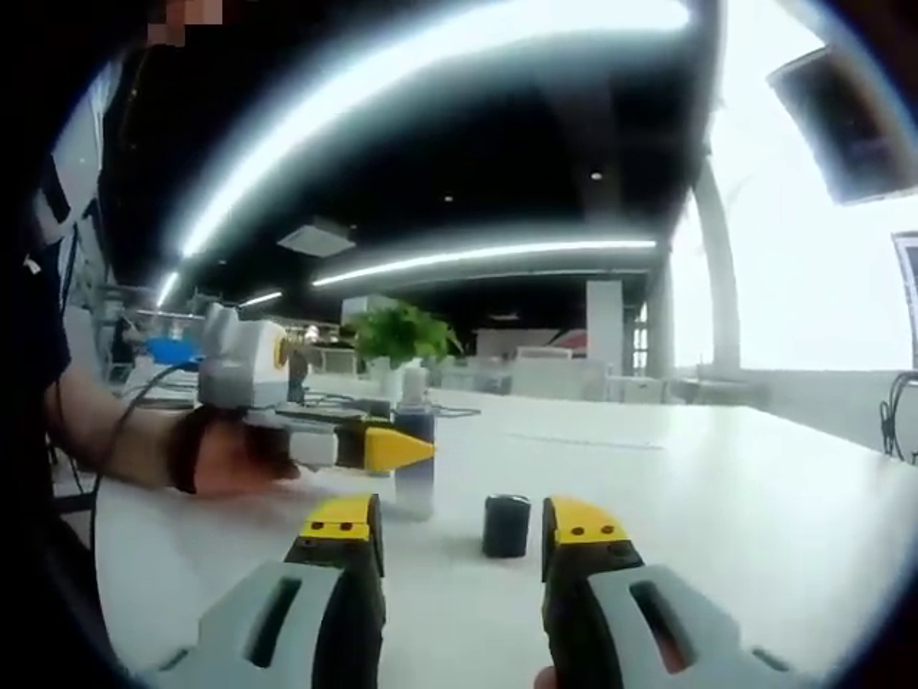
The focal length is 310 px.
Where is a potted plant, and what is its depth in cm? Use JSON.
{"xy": [396, 336], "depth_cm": 91.0}
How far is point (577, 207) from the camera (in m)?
2.859
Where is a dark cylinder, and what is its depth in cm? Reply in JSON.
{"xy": [505, 537], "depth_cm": 16.8}
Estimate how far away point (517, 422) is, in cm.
61.9
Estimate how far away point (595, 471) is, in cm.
32.9
